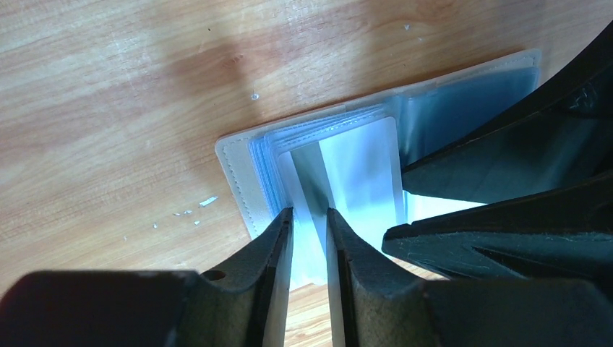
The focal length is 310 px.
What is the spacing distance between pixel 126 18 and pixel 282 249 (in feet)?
0.296

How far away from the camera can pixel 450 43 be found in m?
0.138

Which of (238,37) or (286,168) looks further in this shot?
(286,168)

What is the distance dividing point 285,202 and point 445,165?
0.076 m

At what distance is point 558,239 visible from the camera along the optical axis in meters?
0.089

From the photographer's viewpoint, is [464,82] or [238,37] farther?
[464,82]

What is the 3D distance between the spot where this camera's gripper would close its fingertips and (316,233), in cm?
1.6

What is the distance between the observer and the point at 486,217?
10.6cm

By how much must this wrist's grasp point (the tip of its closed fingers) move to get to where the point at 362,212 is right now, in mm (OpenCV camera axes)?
(27, 1, 10)

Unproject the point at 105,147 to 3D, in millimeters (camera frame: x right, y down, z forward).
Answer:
(-80, -11, 120)

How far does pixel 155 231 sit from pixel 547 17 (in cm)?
21.0

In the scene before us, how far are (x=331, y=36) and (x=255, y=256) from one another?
88 millimetres

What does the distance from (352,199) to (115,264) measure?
0.119 metres

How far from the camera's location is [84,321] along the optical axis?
30 millimetres

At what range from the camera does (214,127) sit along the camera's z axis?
0.128 meters

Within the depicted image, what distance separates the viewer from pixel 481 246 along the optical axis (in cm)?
11.1

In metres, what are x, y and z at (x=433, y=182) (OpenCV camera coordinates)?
(0.060, 0.003, 0.153)

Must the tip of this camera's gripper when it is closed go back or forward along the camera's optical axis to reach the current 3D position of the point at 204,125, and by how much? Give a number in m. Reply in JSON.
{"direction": "back", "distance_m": 0.023}

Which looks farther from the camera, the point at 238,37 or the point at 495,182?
the point at 495,182

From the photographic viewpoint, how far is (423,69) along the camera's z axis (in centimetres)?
14.1

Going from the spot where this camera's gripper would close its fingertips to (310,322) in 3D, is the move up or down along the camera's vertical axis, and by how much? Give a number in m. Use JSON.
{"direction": "down", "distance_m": 0.085}

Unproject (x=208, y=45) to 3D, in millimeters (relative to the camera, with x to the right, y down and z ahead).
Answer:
(-37, -47, 112)

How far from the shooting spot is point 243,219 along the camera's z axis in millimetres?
156

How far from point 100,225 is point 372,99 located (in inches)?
5.22

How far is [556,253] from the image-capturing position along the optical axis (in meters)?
0.096
